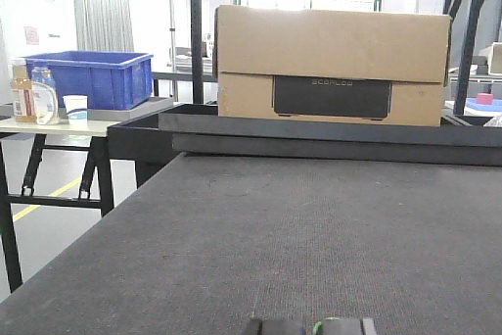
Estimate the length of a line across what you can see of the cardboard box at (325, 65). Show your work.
Actual size ≈ 47.9 cm
Edge pixels: (214, 61), (445, 71)
Size in the image = √((445 - 214)² + (71 - 61)²) = 231 px
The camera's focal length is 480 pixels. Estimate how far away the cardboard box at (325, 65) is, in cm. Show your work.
Distance from the camera = focal length × actual size / size in the image = 480 × 47.9 / 231 = 99.5 cm
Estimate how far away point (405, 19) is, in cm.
95.6
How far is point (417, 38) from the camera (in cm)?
96.8
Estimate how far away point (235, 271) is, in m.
0.511
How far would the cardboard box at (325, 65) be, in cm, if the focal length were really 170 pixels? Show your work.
Distance from the camera = focal length × actual size / size in the image = 170 × 47.9 / 231 = 35.3 cm
